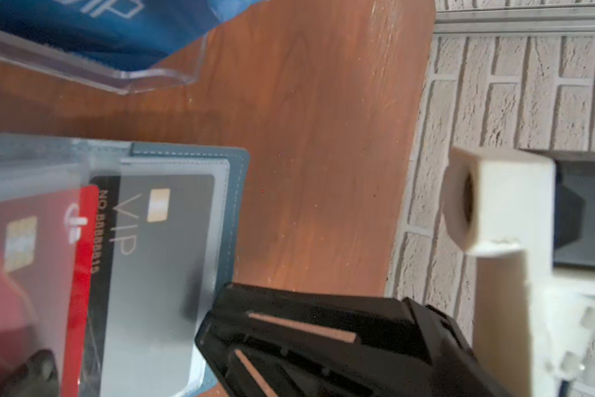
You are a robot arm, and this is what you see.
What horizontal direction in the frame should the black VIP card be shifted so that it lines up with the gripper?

right

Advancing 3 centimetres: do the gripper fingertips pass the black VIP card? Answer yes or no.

No

